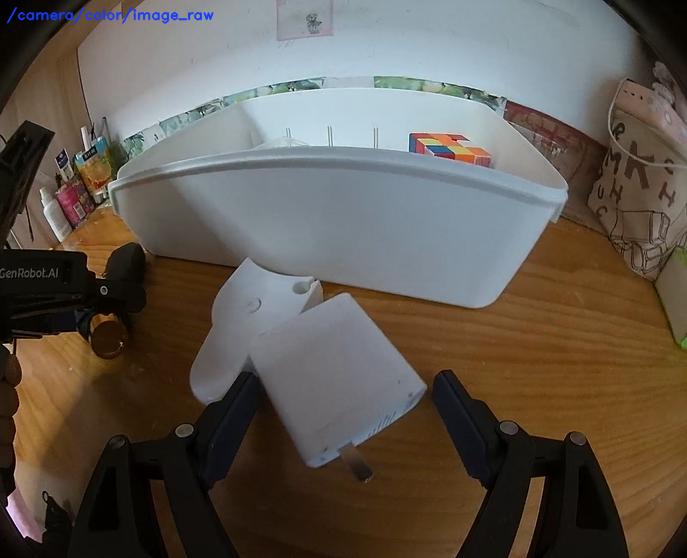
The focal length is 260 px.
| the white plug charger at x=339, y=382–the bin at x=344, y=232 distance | 6.8cm |
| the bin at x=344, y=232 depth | 12.1cm |
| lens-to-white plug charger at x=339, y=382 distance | 9.3cm |
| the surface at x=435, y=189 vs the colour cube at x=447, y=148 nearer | the surface at x=435, y=189 |
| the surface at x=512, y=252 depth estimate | 10.1cm |
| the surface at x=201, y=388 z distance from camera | 10.7cm |
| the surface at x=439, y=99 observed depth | 21.9cm |
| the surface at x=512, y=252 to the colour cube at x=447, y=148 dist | 11.9cm |
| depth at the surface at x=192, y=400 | 11.7cm |
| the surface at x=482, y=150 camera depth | 17.1cm |
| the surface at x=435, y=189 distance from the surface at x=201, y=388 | 13.2cm |
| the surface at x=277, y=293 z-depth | 13.4cm |
